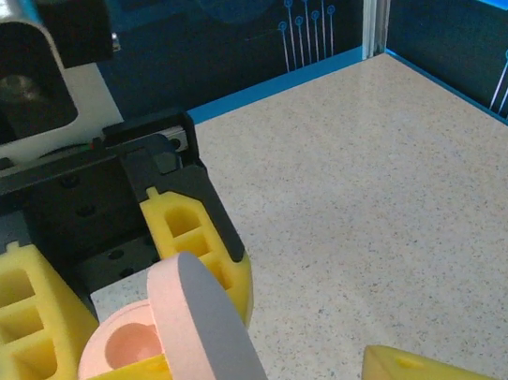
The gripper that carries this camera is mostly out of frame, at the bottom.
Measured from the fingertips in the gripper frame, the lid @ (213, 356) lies 14 mm left, 17 mm up and 14 mm back.
